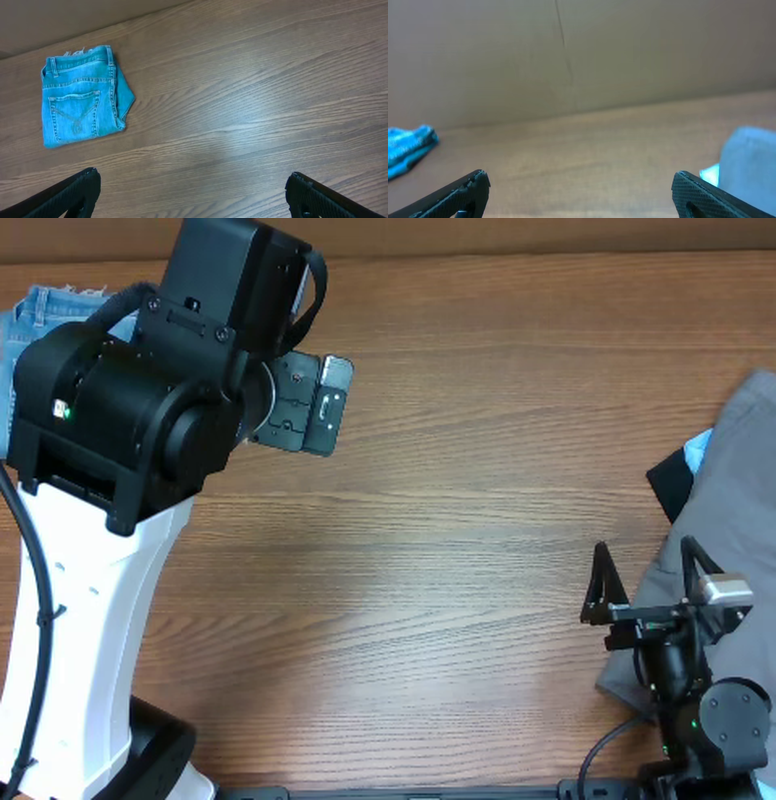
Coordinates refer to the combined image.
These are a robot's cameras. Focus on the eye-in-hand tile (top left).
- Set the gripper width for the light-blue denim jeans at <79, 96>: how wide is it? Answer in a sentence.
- My estimate is 22.5 centimeters.
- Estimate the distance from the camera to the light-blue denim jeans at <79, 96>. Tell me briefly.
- Around 49.1 centimeters.
